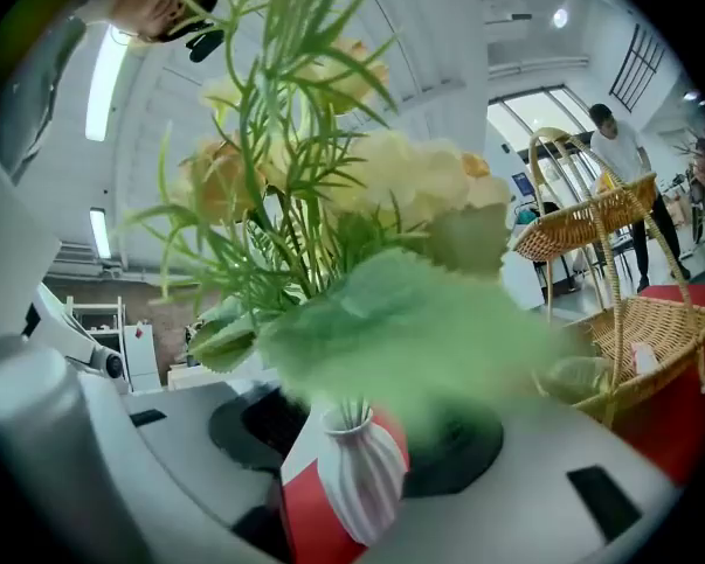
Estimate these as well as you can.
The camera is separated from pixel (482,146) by 1.9 meters.
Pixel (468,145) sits 2.0 meters from the camera.
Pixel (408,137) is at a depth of 1.9 meters.
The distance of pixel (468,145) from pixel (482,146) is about 0.2 meters.
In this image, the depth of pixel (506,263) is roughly 2.0 meters.
